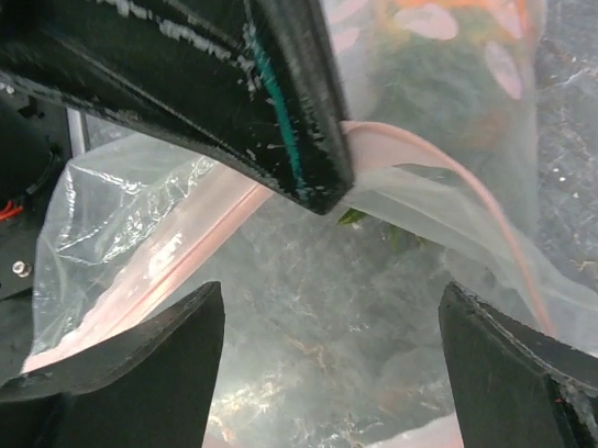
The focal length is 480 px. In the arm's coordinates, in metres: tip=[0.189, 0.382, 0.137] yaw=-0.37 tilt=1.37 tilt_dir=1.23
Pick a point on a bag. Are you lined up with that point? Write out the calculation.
Bag: at (333, 392)
Spot straight below the gripper: (331, 291)
Offset right in the picture ≈ -0.016 m
Offset up in the picture ≈ -0.009 m
Picture right, in the arm's axes = (cos(yaw), sin(yaw)) = (cos(-0.37), sin(-0.37)) = (0.932, -0.362)
Picture up, in the arm's axes = (-sin(yaw), cos(yaw)) = (0.362, 0.932)
Move = offset right × picture right + offset up × picture up = -0.016 × (0.932, -0.362) + (-0.009) × (0.362, 0.932) = (-0.018, -0.003) m
Target = tip + move = (0.189, 0.382) + (-0.018, -0.003) = (0.171, 0.379) m
Distance to move = √((-0.018)² + (-0.003)²) = 0.018 m
Lined up (within 0.02 m)? 0.018 < 0.02, so yes
